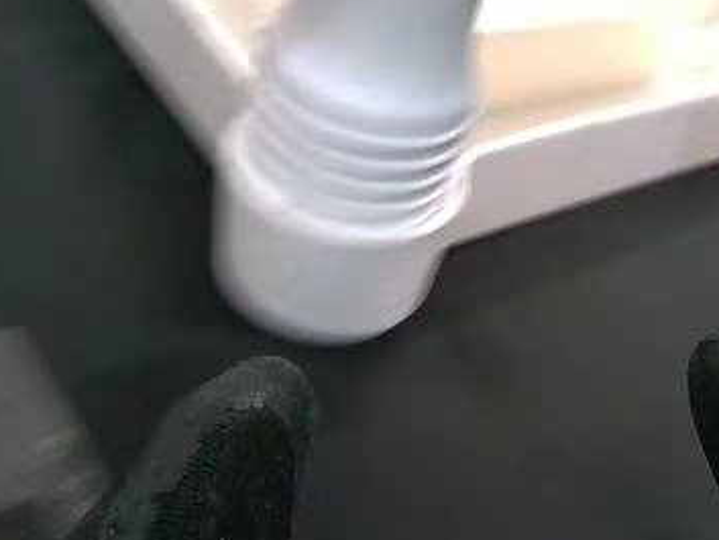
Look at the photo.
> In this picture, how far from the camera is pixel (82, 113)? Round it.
10 in
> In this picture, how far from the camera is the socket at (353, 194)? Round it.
7 in
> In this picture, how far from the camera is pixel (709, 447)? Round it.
4 in
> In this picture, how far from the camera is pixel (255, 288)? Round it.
8 in
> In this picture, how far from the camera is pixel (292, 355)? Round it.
8 in
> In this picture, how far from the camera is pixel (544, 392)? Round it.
9 in
